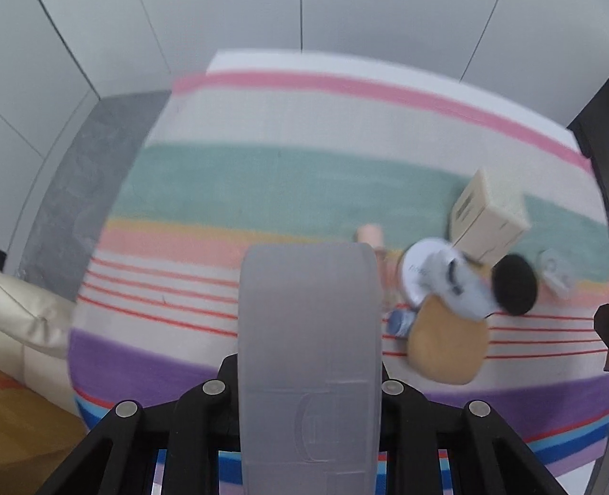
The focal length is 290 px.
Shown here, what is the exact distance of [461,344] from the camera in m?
0.165

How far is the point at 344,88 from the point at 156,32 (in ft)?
2.587

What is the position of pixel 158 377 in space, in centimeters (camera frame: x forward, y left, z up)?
(18.5, 10.9, -9.6)

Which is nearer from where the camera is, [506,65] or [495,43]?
[495,43]

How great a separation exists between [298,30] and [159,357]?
80.2 cm

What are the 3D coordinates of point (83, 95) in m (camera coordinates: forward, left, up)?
(0.813, 0.888, 0.631)

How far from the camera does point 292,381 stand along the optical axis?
0.223ft

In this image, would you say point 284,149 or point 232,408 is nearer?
point 232,408

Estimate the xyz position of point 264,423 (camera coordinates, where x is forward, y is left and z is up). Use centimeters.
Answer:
(6.5, 1.0, -4.5)

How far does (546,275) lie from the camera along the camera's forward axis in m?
0.212

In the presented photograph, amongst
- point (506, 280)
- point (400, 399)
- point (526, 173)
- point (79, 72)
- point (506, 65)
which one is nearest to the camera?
point (400, 399)

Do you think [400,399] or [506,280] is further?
[506,280]

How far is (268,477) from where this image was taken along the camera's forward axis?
0.059 m

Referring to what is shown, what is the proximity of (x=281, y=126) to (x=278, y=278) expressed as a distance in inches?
8.63

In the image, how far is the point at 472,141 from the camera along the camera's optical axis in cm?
25.9

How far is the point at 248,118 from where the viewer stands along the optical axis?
262 mm

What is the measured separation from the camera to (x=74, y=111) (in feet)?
2.625

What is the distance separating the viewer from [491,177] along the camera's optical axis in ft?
0.605

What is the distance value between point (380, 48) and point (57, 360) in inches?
35.00

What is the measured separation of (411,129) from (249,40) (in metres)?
0.682

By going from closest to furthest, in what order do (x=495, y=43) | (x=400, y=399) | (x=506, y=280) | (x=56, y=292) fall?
1. (x=400, y=399)
2. (x=506, y=280)
3. (x=495, y=43)
4. (x=56, y=292)

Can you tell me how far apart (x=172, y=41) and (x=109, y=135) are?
16.03 inches

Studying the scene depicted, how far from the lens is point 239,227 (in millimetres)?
224
